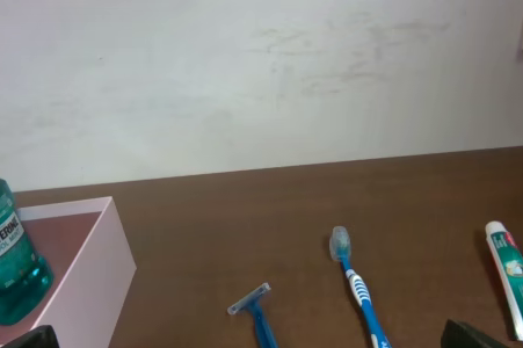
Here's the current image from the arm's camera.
Should the operator aim the camera further right or left to push the toothbrush at <340, 245> out of the frame sooner?
Left

Which way must the camera pan, left or right, for the toothbrush at <340, 245> to arrive at the middle of the frame?
Right

